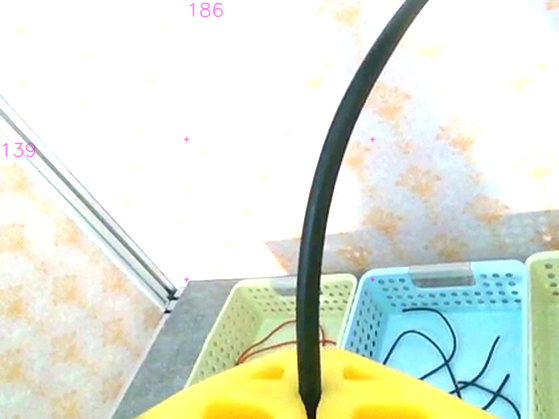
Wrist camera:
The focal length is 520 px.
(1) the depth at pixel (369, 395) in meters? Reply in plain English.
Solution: Roughly 0.073 meters.
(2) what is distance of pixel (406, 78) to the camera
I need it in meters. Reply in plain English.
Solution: Somewhere near 0.546 meters.
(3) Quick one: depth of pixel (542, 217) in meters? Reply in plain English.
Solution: About 0.616 meters from the camera.
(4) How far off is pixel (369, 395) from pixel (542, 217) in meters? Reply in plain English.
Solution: Approximately 0.627 meters.
